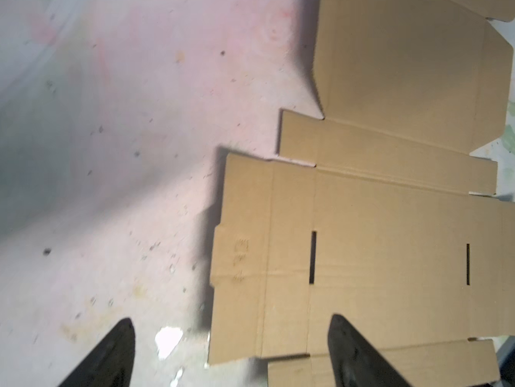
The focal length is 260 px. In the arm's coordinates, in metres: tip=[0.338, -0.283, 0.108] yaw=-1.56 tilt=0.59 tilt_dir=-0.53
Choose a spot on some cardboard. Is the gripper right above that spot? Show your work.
Cardboard: pixel (365, 236)
Spot straight below the gripper: (182, 258)
Offset right in the picture ≈ 0.168 m
Offset up in the picture ≈ 0.005 m
Picture right, in the arm's axes = (cos(yaw), sin(yaw)) = (cos(-1.56), sin(-1.56)) = (0.011, -1.000)
Picture up, in the arm's axes = (-sin(yaw), cos(yaw)) = (1.000, 0.011)
Move = offset right × picture right + offset up × picture up = 0.168 × (0.011, -1.000) + 0.005 × (1.000, 0.011) = (0.007, -0.168) m
Target = tip + move = (0.338, -0.283) + (0.007, -0.168) = (0.345, -0.451) m
Length of the move = √(0.007² + (-0.168)²) = 0.168 m
Lined up (within 0.02 m)? 0.168 ≥ 0.02, so no
